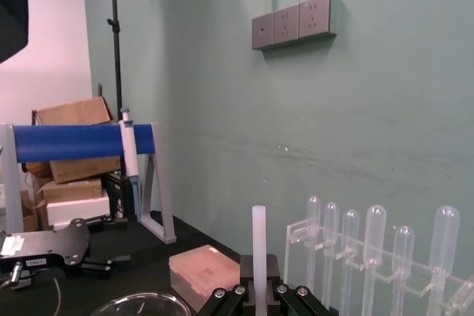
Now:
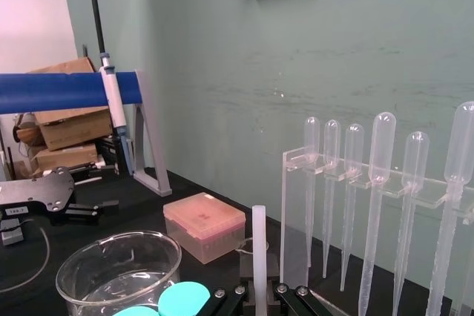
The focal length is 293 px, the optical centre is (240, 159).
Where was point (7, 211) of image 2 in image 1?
[27, 262]
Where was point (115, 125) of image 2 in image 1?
[128, 174]
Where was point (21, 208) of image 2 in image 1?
[40, 260]
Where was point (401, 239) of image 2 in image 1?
out of view
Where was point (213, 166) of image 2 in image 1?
[216, 210]
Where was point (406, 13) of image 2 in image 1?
[401, 88]
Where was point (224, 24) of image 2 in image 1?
[234, 80]
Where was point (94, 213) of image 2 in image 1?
[107, 268]
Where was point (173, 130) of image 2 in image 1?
[179, 172]
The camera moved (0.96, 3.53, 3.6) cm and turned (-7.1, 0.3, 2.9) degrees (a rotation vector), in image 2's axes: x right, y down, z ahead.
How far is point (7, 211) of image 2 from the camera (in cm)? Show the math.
Match in image 1: (27, 262)
Lens distortion: small
With the camera's turn undone = (27, 262) rotated by (7.1, -0.3, -2.9) degrees = (37, 233)
Disparity in x = 37 - 7 = 30 px
Pixels from centre = 37 - 240 = -203 px
Depth = (focal length * move right - pixels from centre * move ahead) / disparity = (293 * 0.96 - (-203) * 3.6) / 30 = (281.28 - (-730.8)) / 30 = 1012.08 / 30 = 33.7 cm
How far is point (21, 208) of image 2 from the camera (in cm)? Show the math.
Match in image 1: (40, 260)
Lens distortion: small
With the camera's turn undone = (40, 260) rotated by (7.1, -0.3, -2.9) degrees = (49, 231)
Disparity in x = 49 - 21 = 28 px
Pixels from centre = 49 - 240 = -191 px
Depth = (focal length * move right - pixels from centre * move ahead) / disparity = (293 * 0.96 - (-191) * 3.6) / 28 = (281.28 - (-687.6)) / 28 = 968.88 / 28 = 34.6 cm
